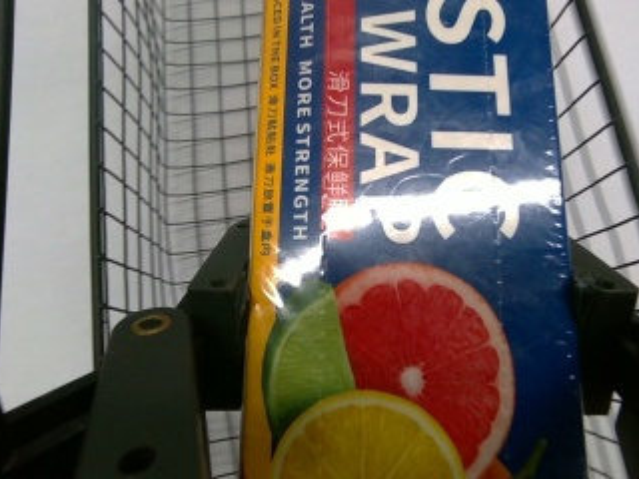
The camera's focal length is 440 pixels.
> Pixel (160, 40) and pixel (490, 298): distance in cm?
22.9 centimetres
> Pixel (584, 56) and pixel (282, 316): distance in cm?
22.4 centimetres
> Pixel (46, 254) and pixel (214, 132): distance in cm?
9.9 centimetres
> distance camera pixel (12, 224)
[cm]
22.0 centimetres
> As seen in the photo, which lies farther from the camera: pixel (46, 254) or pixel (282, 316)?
Pixel (46, 254)
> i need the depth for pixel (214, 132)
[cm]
22.1 centimetres
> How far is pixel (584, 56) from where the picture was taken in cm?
21.0 centimetres
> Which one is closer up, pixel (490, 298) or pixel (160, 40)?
Pixel (490, 298)
